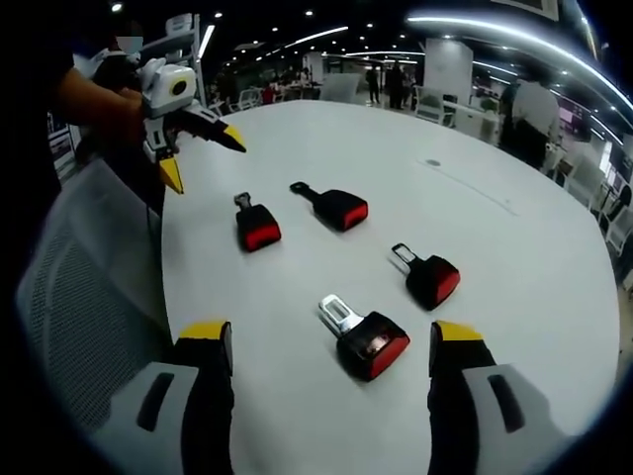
Find the depth of the point at [416, 227]. (in mm)
Answer:
296
So how far away from us is the point at [257, 389] in this picture in mm?
Answer:
140
Check: the point at [330, 127] nearer than 400 mm to camera?
Answer:
No
Give me the range from the camera to the point at [242, 271]. (in mm)
Answer:
244
The point at [343, 92] is how far from the point at [269, 63] in mm?
Answer:
5002
In terms of distance to the camera, which is greater: the point at [343, 92] or the point at [247, 267]?
Answer:
point at [343, 92]
